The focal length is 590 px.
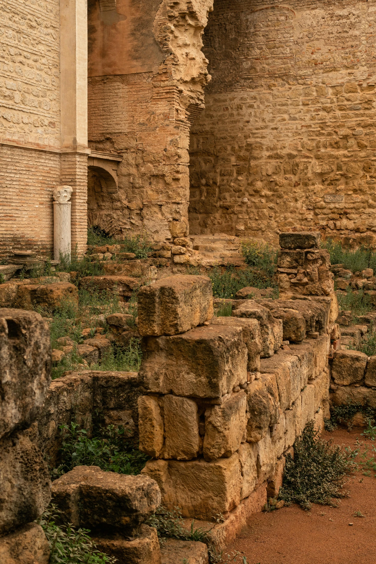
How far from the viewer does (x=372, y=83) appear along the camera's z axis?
14367 mm

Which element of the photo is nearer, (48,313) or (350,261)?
(48,313)

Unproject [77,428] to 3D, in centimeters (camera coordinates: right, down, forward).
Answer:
(-92, 122, 489)

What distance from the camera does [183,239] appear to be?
13555mm

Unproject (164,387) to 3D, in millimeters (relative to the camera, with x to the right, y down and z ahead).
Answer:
(-156, 688, 3852)

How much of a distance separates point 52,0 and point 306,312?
9366 millimetres

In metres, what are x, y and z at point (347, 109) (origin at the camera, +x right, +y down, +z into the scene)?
(3.97, -4.29, 14.65)

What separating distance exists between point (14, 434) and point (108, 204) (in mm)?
12477

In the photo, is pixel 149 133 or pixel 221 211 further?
pixel 221 211

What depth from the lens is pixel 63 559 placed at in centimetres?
262

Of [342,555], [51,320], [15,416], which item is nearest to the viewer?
[15,416]

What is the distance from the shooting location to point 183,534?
11.9ft

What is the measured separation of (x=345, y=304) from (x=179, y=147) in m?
5.34

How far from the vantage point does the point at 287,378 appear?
5047 millimetres

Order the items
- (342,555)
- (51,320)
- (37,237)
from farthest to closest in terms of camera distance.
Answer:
1. (37,237)
2. (51,320)
3. (342,555)

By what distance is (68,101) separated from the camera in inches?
490

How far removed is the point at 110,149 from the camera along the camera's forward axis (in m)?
14.2

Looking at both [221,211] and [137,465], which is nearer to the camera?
[137,465]

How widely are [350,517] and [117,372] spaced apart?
2.28 metres

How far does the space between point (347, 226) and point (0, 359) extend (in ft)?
44.7

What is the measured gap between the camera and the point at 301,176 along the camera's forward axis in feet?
49.8

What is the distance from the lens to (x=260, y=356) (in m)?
5.34

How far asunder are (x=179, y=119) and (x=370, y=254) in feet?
17.6
